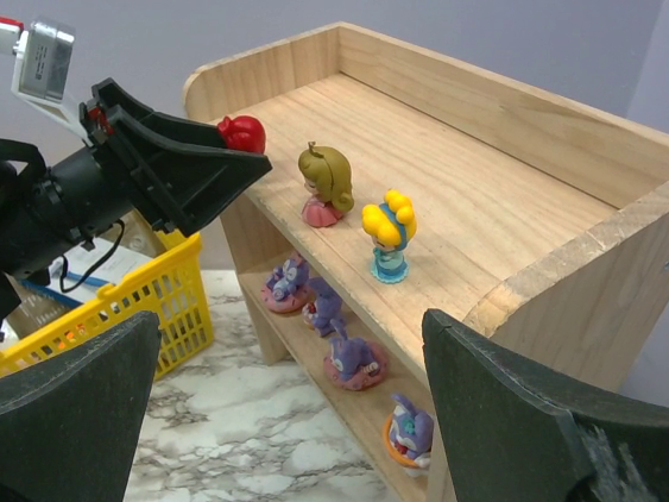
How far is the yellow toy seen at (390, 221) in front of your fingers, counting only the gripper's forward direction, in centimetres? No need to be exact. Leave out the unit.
10

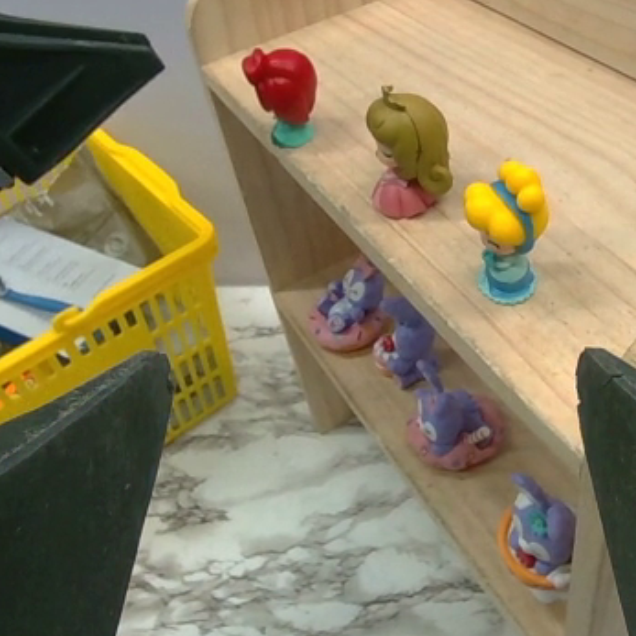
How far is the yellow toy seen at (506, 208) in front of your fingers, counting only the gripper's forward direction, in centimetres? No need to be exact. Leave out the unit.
11

